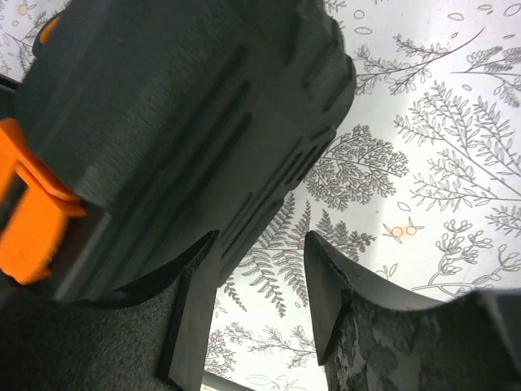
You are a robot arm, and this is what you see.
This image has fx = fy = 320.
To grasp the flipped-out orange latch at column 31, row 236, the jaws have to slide left.
